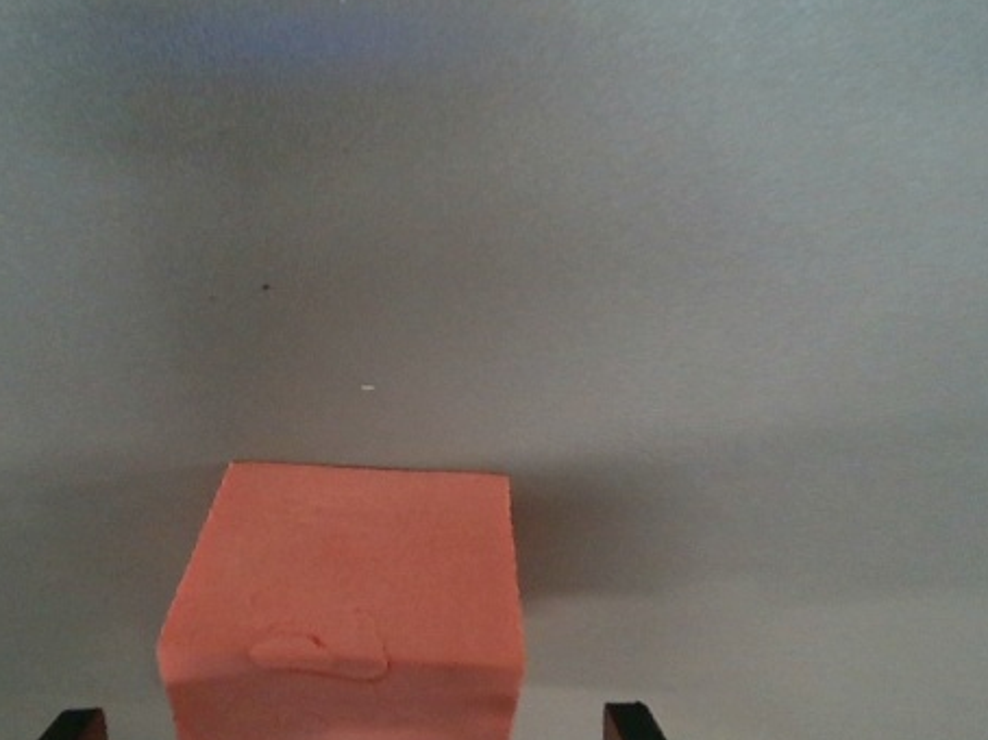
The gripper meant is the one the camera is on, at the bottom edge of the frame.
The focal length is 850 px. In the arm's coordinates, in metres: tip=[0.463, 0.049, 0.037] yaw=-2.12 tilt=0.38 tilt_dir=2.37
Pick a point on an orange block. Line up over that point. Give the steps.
Orange block: pixel (347, 658)
Where the gripper would land: (359, 727)
Gap right in the picture ≈ 0.000 m
Gap up in the picture ≈ 0.028 m
Picture right, in the arm's axes = (cos(yaw), sin(yaw)) = (cos(-2.12), sin(-2.12)) = (-0.522, -0.853)
Picture up, in the arm's axes = (-sin(yaw), cos(yaw)) = (0.853, -0.522)
Move = gap right · picture right + gap up · picture up = 0.000 · (-0.522, -0.853) + 0.028 · (0.853, -0.522) = (0.024, -0.015) m
Goal = tip + move = (0.463, 0.049) + (0.024, -0.015) = (0.487, 0.034) m
Length of the move = √(0.024² + (-0.015)²) = 0.028 m
Lined up before the move (within 0.02 m)? 0.028 ≥ 0.02, so no
